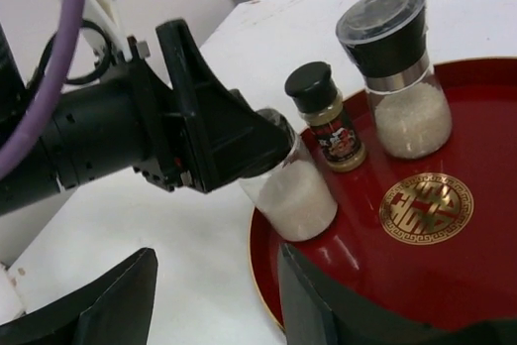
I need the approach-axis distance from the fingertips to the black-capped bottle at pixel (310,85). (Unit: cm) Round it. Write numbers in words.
Nineteen centimetres

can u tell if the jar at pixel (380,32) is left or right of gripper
Right

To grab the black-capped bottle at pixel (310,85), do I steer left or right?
Right

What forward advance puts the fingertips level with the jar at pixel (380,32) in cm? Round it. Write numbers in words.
Eighteen centimetres

